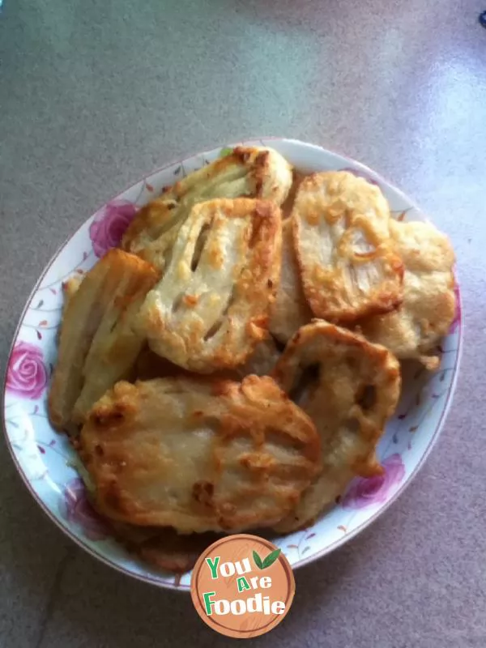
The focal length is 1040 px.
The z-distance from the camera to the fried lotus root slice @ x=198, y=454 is 526 millimeters.
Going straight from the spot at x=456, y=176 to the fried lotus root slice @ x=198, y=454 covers 261 millimeters.
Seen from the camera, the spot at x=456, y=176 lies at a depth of 660 millimeters.
